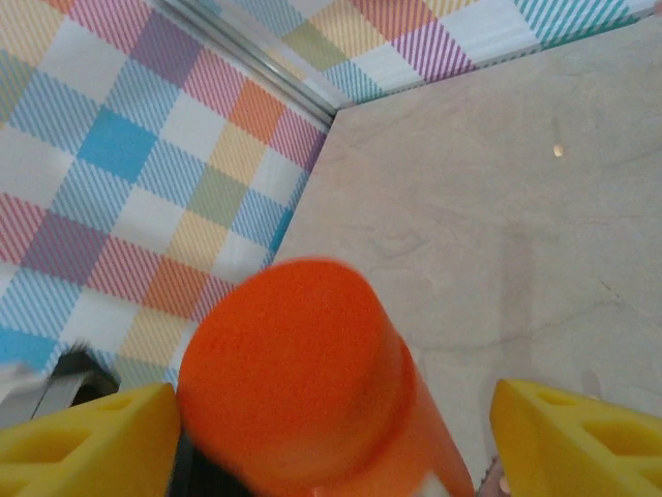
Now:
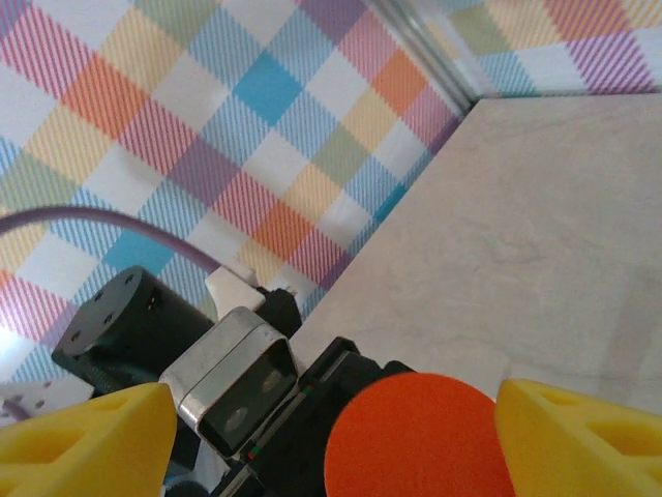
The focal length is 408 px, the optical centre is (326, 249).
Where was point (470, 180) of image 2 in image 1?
[346, 187]
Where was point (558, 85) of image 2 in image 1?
[398, 81]
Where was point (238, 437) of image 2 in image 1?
moved
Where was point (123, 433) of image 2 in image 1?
on the gripper
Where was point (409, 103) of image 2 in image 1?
[272, 129]
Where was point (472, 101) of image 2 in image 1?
[331, 114]
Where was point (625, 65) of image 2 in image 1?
[444, 51]
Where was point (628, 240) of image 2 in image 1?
[490, 204]
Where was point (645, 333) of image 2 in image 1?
[527, 286]
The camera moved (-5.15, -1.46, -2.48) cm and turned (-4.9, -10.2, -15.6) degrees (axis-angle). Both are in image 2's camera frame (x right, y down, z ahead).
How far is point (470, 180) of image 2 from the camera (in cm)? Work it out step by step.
In image 1: (346, 187)
Lens distortion: small
Corrected for the turn = (346, 187) rotated by (4.9, 10.2, 15.6) degrees = (442, 167)
Parallax in x = 442 - 470 = -28 px
Pixels from centre = 442 - 326 = 116 px
Depth = (focal length * move right - pixels from centre * move ahead) / parallax = (408 * (-5.15) - 116 * (-2.48)) / (-28) = (-2101.2 - (-287.68)) / (-28) = -1813.52 / (-28) = 64.8 cm
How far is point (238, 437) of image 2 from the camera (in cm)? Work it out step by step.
In image 1: it moved, so can't triangulate
Estimated depth ~ 14.6 cm
